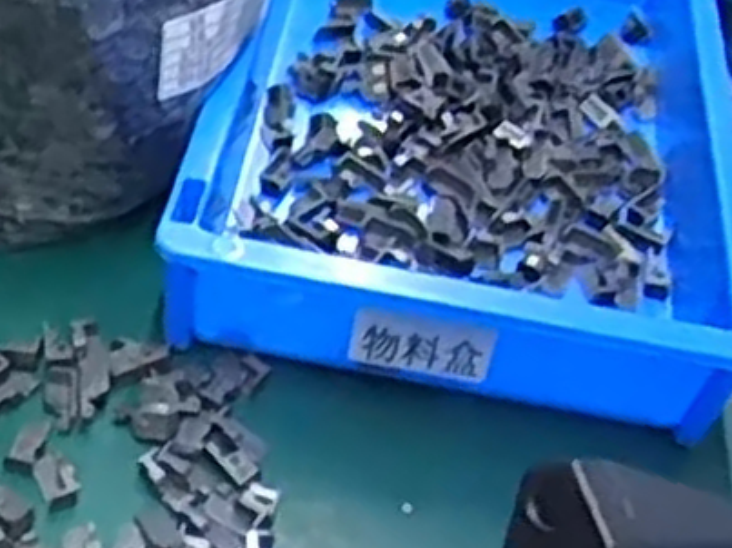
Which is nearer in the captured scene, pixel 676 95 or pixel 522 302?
pixel 522 302

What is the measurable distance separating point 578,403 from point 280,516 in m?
0.118

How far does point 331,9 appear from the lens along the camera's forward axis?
60.2 cm

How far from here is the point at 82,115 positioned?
1.401ft

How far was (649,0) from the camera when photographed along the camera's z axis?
65.2 centimetres

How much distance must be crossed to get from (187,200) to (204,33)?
0.060 m

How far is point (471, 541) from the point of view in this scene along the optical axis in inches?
16.88

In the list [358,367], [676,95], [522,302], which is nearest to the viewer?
[522,302]

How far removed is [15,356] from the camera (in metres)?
0.434

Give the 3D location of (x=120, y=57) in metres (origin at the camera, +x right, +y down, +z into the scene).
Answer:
(-0.083, -0.074, 0.412)

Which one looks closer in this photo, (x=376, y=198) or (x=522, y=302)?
(x=522, y=302)

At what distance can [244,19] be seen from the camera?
1.511 ft

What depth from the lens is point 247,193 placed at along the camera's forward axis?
50.0 cm

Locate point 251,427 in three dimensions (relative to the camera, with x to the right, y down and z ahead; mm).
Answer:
(-41, 55, 436)

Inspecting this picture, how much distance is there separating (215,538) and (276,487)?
3.2 centimetres

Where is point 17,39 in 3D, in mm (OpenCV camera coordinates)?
(-114, -77, 395)

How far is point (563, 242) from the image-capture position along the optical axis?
50.2 cm

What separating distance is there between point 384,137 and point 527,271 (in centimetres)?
9.3

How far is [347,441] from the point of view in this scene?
0.444 m

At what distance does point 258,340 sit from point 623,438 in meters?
0.141

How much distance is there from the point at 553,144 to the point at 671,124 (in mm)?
71

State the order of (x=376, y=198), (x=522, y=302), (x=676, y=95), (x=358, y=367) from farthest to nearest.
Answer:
1. (x=676, y=95)
2. (x=376, y=198)
3. (x=358, y=367)
4. (x=522, y=302)

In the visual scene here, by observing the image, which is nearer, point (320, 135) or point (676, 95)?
point (320, 135)
